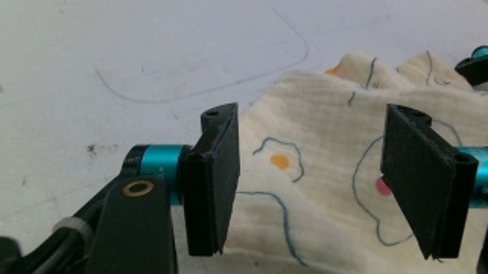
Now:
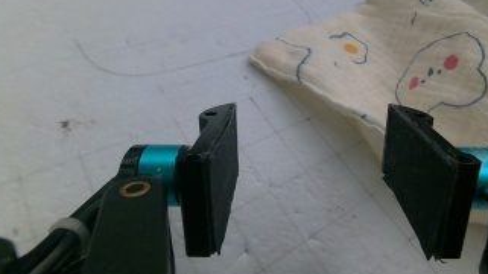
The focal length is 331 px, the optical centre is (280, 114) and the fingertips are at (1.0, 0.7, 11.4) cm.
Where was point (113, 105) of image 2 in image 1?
[133, 130]
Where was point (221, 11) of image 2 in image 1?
[226, 40]
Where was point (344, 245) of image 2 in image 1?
[341, 250]
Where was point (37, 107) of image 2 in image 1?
[65, 132]
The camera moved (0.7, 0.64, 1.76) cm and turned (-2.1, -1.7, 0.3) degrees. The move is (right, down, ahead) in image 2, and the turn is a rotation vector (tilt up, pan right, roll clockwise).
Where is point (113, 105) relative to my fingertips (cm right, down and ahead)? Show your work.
Same point in image 1: (133, 130)
Lens distortion: small
With the camera's turn undone = (133, 130) rotated by (2.1, 1.7, -0.3) degrees = (145, 118)
Shift in x = 145 - 113 = 32 px
Pixels from centre = 145 - 280 = -135 px
Depth = (focal length · move right - pixels from centre · move ahead) / shift = (331 · 0.7 - (-135) · 1.76) / 32 = (231.7 - (-237.6)) / 32 = 469.3 / 32 = 14.7 cm
Right of the camera = (x - centre x) · depth / focal length = (113 - 280) · 14.7 / 331 = -7.4 cm
Down from the camera = (y - centre y) · depth / focal length = (105 - 114) · 14.7 / 331 = -0.4 cm
From the fingertips = (right, down, depth) - fingertips = (-7.4, -0.4, 14.7) - (1.0, 0.7, 11.4) = (-8.4, -1.1, 3.3) cm
Between the fingers? no
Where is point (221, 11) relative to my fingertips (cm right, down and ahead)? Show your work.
Same point in image 1: (226, 40)
Lens distortion: small
With the camera's turn undone = (226, 40) rotated by (2.1, 1.7, -0.3) degrees = (235, 28)
Shift in y = 28 - 11 = 17 px
Pixels from centre = 28 - 114 = -86 px
Depth = (focal length · move down - pixels from centre · move ahead) / shift = (331 · 0.64 - (-86) · 1.76) / 17 = (211.84 - (-151.36)) / 17 = 363.2 / 17 = 21.4 cm
Right of the camera = (x - centre x) · depth / focal length = (221 - 280) · 21.4 / 331 = -3.8 cm
Down from the camera = (y - centre y) · depth / focal length = (11 - 114) · 21.4 / 331 = -6.7 cm
From the fingertips = (right, down, depth) - fingertips = (-3.8, -6.7, 21.4) - (1.0, 0.7, 11.4) = (-4.8, -7.4, 10.0) cm
Between the fingers? no
